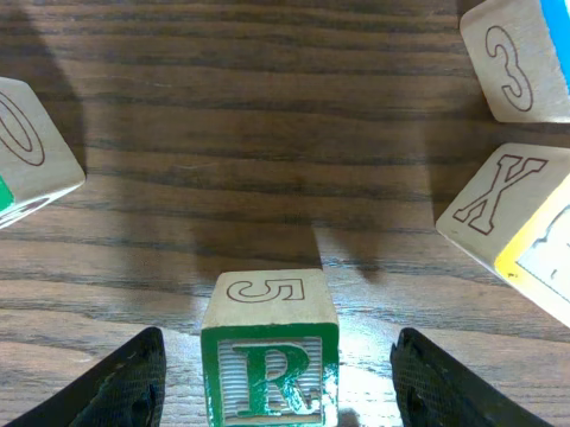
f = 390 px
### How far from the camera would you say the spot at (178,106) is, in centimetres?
Roughly 10.0 cm.

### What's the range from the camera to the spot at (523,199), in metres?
Close to 0.083 m.

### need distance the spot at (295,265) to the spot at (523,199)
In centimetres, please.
They're about 5.8 cm apart.

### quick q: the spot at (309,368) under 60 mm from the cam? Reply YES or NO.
NO

